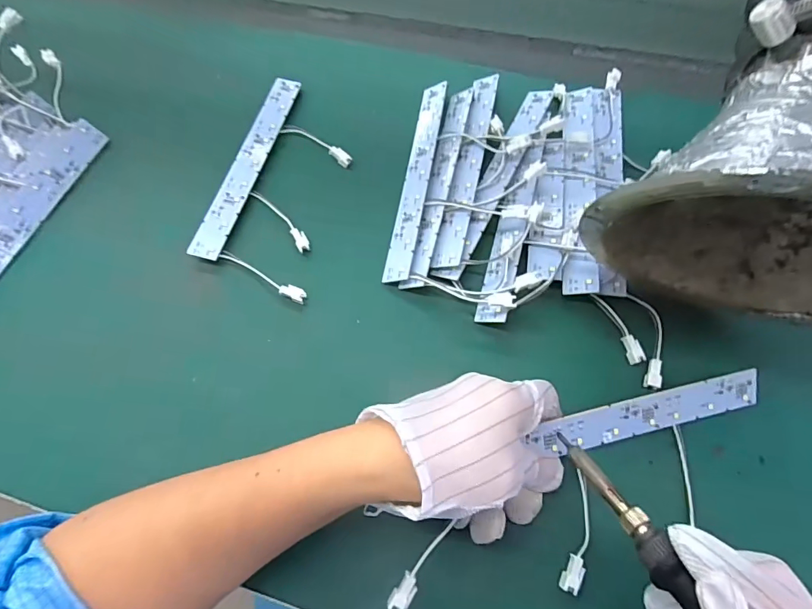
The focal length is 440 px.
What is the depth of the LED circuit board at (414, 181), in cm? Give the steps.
Edge pixels: (437, 83), (394, 282)
True span: about 16.7 cm
Apparent span = sqrt((437 - 394)^2 + (282 - 83)^2) = 204 px
Depth = focal length * true span / apparent span = 440 * 16.7 / 204 = 36.0 cm
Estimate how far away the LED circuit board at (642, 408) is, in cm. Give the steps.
Edge pixels: (535, 444), (757, 384)
True span: about 14.2 cm
Apparent span = sqrt((757 - 535)^2 + (444 - 384)^2) = 230 px
Depth = focal length * true span / apparent span = 440 * 14.2 / 230 = 27.2 cm
